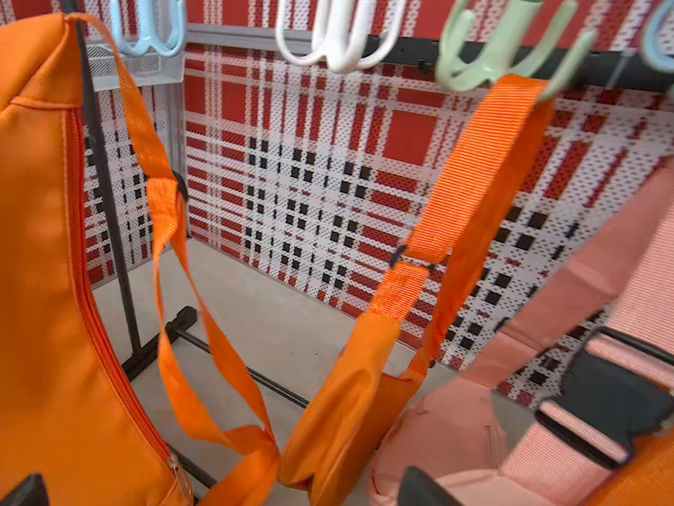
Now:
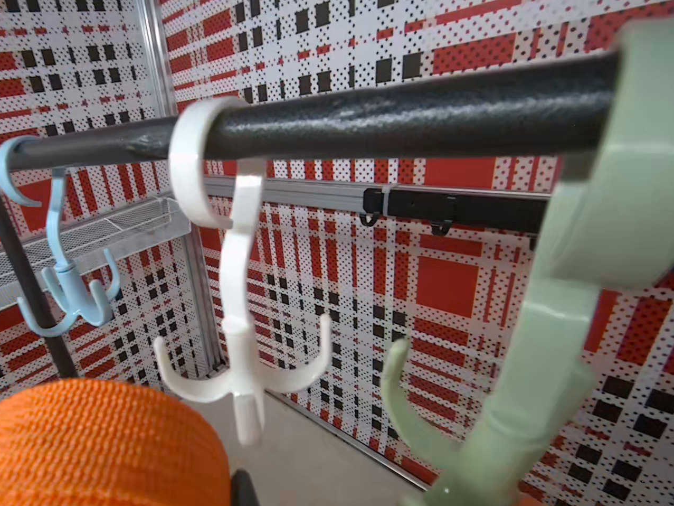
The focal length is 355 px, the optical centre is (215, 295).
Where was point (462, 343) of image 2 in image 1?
[411, 190]
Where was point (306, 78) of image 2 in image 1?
out of view
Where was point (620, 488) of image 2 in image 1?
[496, 296]
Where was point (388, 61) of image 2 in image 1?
out of view
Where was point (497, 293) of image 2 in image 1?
[447, 141]
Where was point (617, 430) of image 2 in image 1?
[504, 249]
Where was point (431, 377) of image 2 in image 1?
[380, 225]
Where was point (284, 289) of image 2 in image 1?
[264, 153]
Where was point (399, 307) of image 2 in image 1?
[367, 161]
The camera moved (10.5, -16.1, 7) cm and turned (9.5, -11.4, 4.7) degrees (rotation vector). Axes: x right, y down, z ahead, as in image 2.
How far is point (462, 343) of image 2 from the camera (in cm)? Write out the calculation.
Same point in image 1: (411, 190)
Lens distortion: small, but non-square pixels can throw off triangulation
Depth ≈ 47.4 cm
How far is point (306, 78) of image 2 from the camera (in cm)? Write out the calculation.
Same point in image 1: out of view, so can't triangulate
Depth ≈ 47.7 cm
